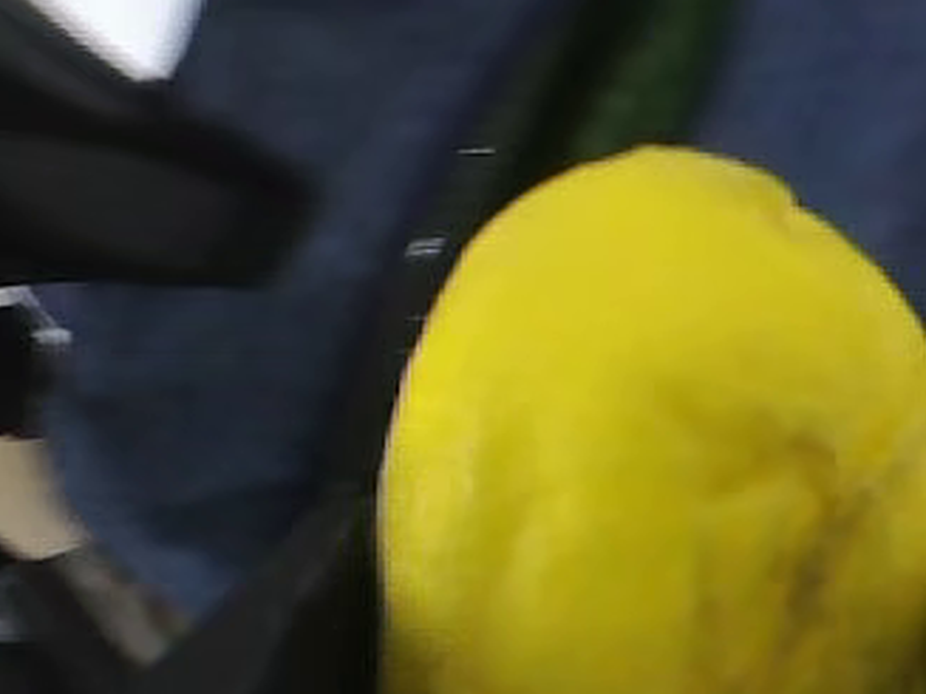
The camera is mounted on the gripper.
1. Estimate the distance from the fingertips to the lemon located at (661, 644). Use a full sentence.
From the fingertips, the distance to the lemon located at (661, 644) comes to 2.2 cm.
